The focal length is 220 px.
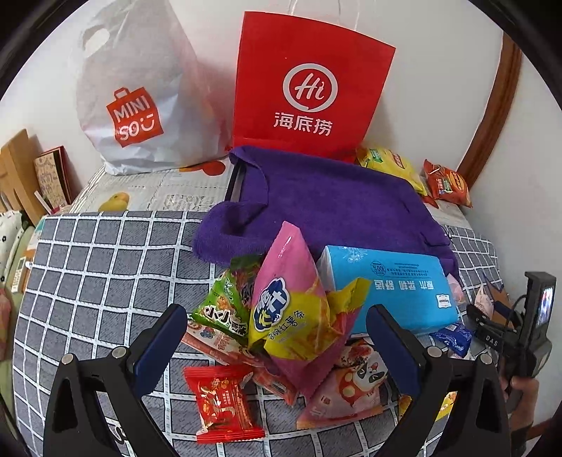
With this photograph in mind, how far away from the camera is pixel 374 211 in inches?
12.95

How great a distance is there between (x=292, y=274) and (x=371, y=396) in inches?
5.06

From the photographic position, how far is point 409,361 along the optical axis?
62 mm

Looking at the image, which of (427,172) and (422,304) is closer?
(422,304)

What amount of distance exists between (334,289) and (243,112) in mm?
293

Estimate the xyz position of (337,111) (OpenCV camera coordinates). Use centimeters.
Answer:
(9.7, -21.3, 28.9)

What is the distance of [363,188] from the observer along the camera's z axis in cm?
36.1

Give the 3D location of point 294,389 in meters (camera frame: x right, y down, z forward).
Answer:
(0.014, 0.119, 0.148)

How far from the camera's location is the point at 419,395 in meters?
0.043

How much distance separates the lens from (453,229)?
0.342 metres

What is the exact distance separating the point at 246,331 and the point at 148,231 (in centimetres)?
16.9

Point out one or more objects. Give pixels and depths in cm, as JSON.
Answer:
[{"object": "blue tissue pack", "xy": [390, 285], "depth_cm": 17.2}, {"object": "green packet", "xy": [221, 309], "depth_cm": 17.0}, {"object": "purple towel", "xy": [327, 200], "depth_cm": 32.3}, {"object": "red packet", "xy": [221, 401], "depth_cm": 12.4}, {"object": "checked cloth", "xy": [98, 267], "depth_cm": 19.0}, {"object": "pink cartoon packet", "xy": [351, 387], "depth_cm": 12.5}]

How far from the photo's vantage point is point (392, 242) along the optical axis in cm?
28.7

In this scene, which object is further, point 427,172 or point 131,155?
point 427,172

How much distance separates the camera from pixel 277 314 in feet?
0.398

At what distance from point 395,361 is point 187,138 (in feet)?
1.189

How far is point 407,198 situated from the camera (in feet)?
1.154

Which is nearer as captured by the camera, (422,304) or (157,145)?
(422,304)
